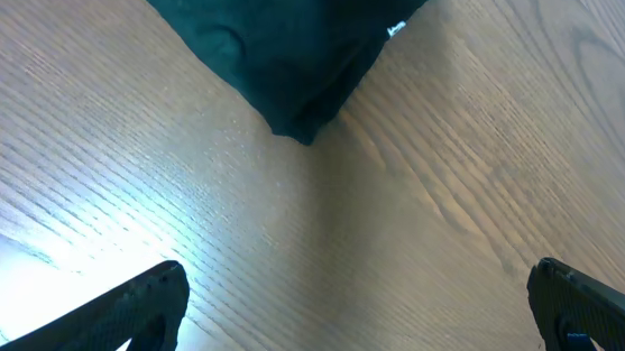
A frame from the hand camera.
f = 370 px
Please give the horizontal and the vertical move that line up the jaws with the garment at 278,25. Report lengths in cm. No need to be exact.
6 cm to the left / 4 cm up

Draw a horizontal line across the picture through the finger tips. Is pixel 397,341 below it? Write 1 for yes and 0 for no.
1

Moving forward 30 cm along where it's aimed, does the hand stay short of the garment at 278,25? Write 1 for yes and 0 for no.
0

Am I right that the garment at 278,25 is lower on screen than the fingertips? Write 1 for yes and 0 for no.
0

